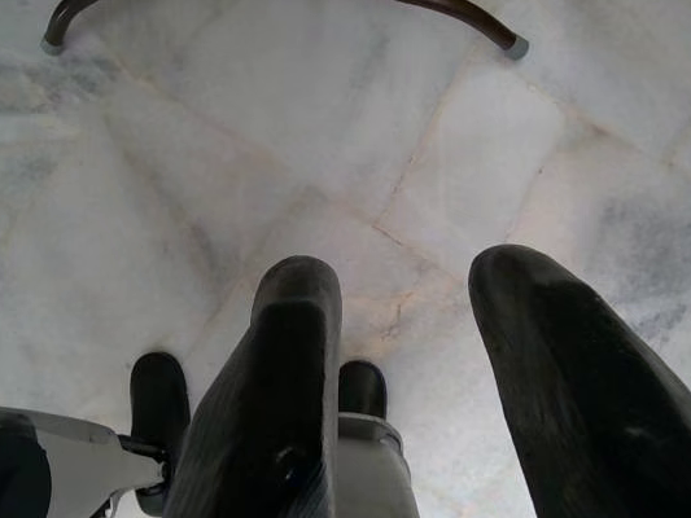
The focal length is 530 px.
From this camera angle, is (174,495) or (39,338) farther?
(39,338)

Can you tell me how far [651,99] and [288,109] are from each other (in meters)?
0.45

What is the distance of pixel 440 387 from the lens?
627mm

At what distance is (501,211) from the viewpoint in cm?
64.2

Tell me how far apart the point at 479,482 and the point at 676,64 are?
56.6 cm

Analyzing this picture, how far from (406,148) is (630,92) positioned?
11.24 inches

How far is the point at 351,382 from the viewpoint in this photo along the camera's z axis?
62.3cm

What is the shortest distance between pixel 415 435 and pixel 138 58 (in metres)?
0.61

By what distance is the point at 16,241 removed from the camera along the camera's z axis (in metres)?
0.69

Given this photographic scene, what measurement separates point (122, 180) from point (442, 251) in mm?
423

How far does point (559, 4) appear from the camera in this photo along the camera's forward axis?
0.66 meters

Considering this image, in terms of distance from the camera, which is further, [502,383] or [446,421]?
[446,421]

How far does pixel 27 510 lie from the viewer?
1.089ft

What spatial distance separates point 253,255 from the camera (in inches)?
26.03

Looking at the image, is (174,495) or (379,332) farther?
(379,332)

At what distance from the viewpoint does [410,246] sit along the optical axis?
0.65m

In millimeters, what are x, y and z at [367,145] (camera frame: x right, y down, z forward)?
(28, -142, 664)

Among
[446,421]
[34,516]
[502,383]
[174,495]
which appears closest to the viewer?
[174,495]

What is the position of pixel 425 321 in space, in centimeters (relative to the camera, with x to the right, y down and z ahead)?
(9.8, 7.7, 63.5)

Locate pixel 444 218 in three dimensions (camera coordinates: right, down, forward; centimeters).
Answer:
(12.2, -5.0, 64.7)

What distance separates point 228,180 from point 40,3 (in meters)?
0.38

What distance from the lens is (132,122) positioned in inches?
27.37

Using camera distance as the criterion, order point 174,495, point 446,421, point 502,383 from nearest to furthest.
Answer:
point 174,495
point 502,383
point 446,421
